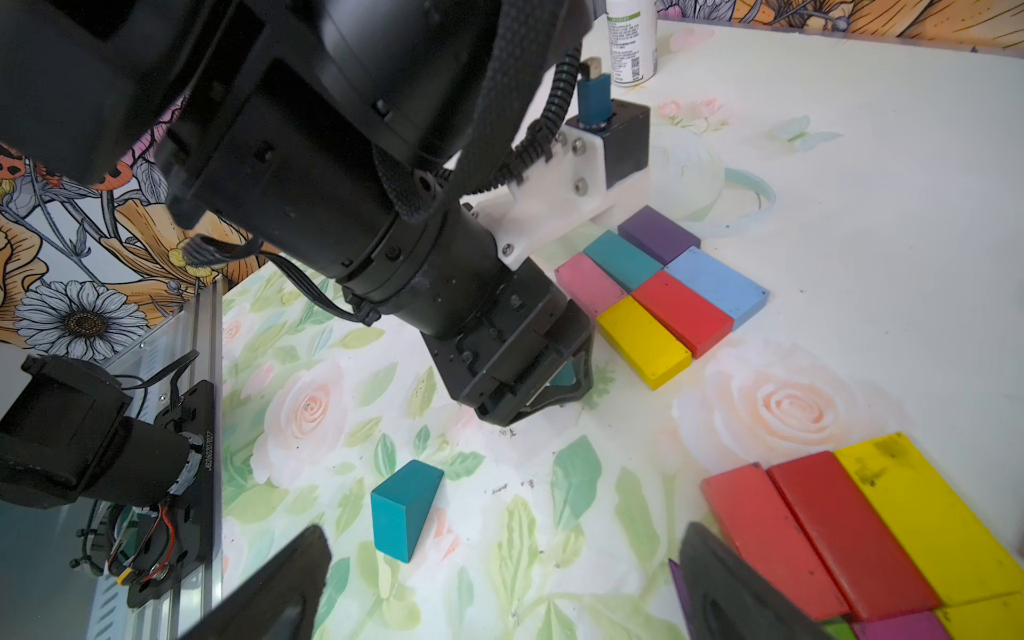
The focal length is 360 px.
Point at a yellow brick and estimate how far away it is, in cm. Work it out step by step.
Position in the image: (656, 354)
Opposite edges: (612, 306), (675, 375)
Apparent size = sqrt((675 - 612)^2 + (375 - 306)^2) = 93 px
Real size: about 6.0 cm
Depth = focal length * real size / apparent size = 360 * 6.0 / 93 = 23.2 cm
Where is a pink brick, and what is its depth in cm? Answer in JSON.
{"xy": [584, 281], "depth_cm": 28.0}
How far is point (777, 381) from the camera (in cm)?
21.2
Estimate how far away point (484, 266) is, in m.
0.17
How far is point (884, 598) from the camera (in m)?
0.14
